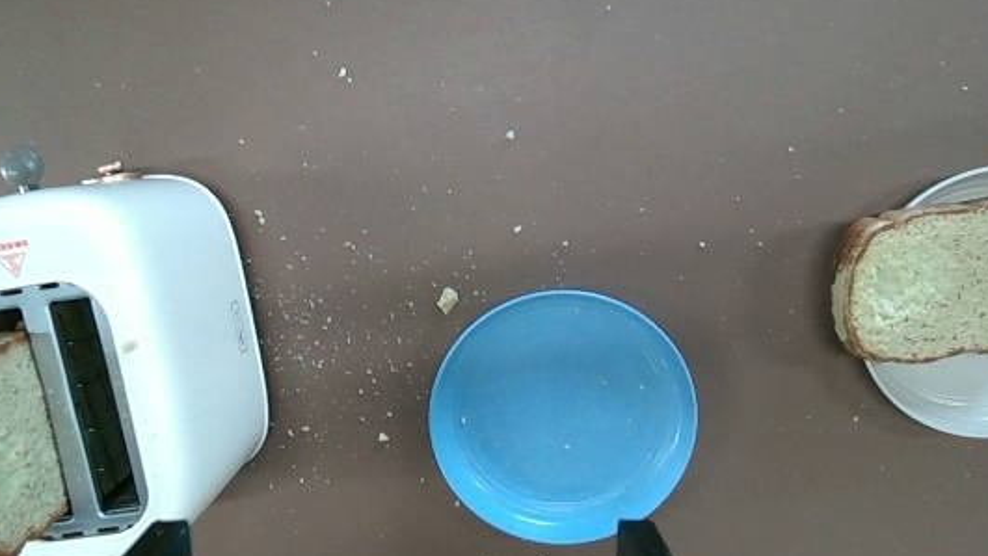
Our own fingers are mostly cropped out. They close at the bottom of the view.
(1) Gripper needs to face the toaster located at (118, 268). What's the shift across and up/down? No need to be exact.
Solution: 7 inches to the left, 2 inches up.
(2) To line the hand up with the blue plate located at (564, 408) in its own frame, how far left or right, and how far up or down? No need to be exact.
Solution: 4 inches to the right, 3 inches down.
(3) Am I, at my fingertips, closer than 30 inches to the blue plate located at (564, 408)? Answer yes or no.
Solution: Yes.
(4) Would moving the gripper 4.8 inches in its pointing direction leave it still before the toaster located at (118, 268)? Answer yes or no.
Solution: Yes.
